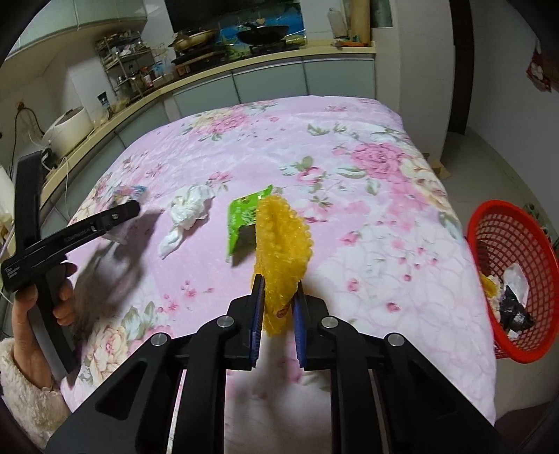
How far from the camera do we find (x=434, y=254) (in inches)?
5.28

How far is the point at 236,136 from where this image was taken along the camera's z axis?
333 mm

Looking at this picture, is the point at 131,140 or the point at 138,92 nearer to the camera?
the point at 131,140

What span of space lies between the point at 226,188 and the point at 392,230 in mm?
181

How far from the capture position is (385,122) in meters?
0.289

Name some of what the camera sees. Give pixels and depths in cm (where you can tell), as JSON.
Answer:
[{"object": "green wrapper", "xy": [243, 217], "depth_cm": 17.3}, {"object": "red basket", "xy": [503, 224]}, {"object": "yellow foam net", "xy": [281, 244]}, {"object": "crumpled white tissue", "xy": [187, 213], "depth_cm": 20.0}, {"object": "bench", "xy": [349, 115], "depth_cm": 31.7}]

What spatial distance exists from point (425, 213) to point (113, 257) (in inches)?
13.55

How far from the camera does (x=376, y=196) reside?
0.187 m

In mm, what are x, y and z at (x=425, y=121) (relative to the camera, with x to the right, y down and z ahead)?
(713, -518, 755)

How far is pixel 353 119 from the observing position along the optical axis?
30.4 cm

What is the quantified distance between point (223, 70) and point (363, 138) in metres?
0.993

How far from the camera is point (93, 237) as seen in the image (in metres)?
0.131

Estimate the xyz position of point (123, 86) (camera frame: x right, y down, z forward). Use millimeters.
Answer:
(-1013, -939, 899)

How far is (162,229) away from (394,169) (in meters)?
0.269

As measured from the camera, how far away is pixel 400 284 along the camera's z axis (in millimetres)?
130

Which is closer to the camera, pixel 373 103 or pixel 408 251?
pixel 408 251

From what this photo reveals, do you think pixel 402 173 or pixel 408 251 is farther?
pixel 402 173

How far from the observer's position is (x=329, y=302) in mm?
134
